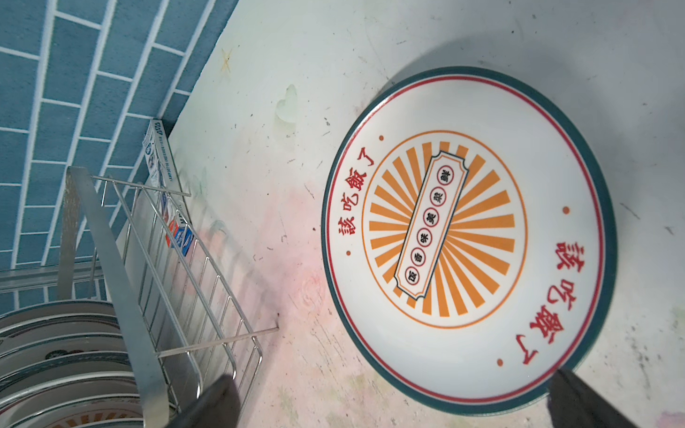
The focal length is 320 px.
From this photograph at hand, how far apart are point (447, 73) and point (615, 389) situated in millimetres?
166

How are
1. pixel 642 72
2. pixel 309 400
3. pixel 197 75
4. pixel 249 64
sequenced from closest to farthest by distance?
pixel 642 72, pixel 309 400, pixel 249 64, pixel 197 75

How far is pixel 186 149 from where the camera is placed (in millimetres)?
467

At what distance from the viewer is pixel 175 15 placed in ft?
1.304

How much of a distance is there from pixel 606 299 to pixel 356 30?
226 mm

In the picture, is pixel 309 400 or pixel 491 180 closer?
pixel 491 180

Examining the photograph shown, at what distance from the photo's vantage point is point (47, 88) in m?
0.433

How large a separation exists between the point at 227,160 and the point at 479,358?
0.329 meters

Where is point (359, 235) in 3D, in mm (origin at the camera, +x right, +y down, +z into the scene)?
(14, 14, 222)

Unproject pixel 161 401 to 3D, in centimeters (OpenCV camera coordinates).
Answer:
(-11.3, 11.2, 22.5)

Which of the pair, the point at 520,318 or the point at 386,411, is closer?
the point at 520,318

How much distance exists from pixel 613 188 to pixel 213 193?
0.396 meters

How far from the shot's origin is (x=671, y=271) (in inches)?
4.47

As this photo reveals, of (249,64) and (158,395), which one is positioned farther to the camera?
(249,64)

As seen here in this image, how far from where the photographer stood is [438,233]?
0.183m

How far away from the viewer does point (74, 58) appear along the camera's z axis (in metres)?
0.410

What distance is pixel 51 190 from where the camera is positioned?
590mm

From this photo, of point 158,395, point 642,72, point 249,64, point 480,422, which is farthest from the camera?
point 249,64

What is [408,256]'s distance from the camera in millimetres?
198

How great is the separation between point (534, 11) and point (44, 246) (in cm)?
89.3

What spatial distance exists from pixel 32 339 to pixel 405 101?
472 mm

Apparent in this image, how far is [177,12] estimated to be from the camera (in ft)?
1.296

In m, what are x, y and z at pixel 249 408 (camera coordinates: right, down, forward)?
(-0.095, 0.194, 0.361)
